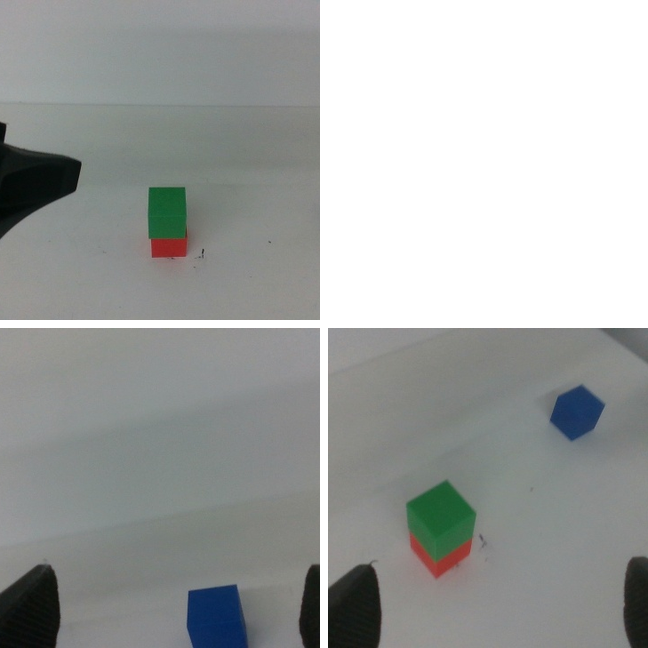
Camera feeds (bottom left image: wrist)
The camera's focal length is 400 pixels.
Which object lies further away from the lens, the blue cube at [217, 617] or pixel [16, 361]?
From the camera's viewpoint, the farther of the blue cube at [217, 617] and pixel [16, 361] is pixel [16, 361].
Which object lies further away from the lens, pixel [25, 611] or pixel [161, 535]?
From the camera's viewpoint, the farther of pixel [25, 611] and pixel [161, 535] is pixel [161, 535].
Which object lies further away from the lens, pixel [295, 560] or pixel [165, 528]?
From the camera's viewpoint, the farther of pixel [295, 560] and pixel [165, 528] is pixel [165, 528].
Which object lies further away from the lens, pixel [143, 586] or pixel [266, 449]?
From the camera's viewpoint, the farther of pixel [143, 586] and pixel [266, 449] is pixel [266, 449].
What is the direct line distance between the blue cube at [217, 617] and pixel [266, 449]?
The Euclidean distance from the blue cube at [217, 617] to pixel [266, 449] measures 342 millimetres.
Estimate the distance that separates pixel [16, 361] and pixel [161, 535].
From pixel [16, 361] to pixel [161, 535] it is 328 millimetres.
If you measured straight from pixel [143, 586] to pixel [165, 528] with a ruler, what would you get?
Pixel [143, 586] and pixel [165, 528] are 129 millimetres apart.
Estimate, in the real 3D scene, the distance from pixel [25, 611] to pixel [295, 560].
Taking depth into account, pixel [25, 611] and pixel [295, 560] are 436 millimetres apart.
